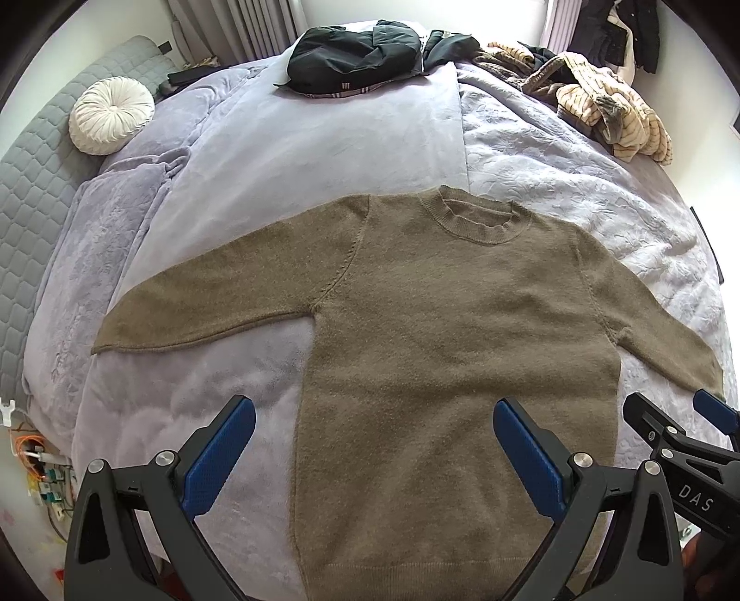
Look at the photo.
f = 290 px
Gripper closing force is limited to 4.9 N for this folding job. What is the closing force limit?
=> The closing force limit is 4.9 N.
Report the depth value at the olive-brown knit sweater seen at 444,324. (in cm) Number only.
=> 32
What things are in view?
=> In view are a bed, a sweater, other piled clothes, a round cushion, a headboard, curtains, hanging garments, some cables and black grippers with blue pads.
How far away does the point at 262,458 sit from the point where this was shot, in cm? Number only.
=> 27
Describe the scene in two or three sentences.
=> A brown knit sweater is laid out with its sleeves spread on a bed with pale lilac-grey covers. Other clothes are piled at the far side of the bed, near curtains. Black gripper jaws with blue pads reach in from the bottom of the view.
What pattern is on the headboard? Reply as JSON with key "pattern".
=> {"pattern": "quilted"}
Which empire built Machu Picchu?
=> The Inca Empire
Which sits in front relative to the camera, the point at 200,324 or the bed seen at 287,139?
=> point at 200,324
